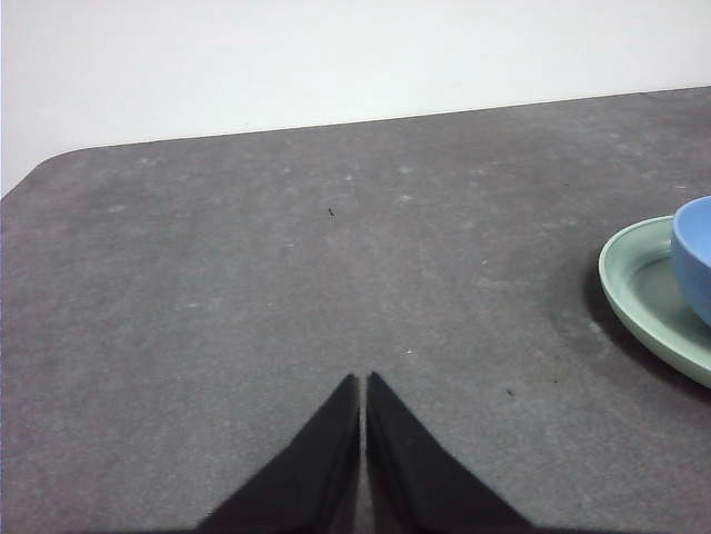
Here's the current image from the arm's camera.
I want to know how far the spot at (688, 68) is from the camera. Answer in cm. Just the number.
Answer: 76.0
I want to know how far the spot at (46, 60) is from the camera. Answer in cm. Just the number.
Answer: 59.8
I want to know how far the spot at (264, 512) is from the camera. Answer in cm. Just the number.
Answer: 7.0
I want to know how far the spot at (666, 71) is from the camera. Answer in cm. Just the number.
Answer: 75.5
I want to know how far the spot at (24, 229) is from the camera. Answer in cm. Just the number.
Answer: 47.3
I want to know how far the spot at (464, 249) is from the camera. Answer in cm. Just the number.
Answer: 40.5
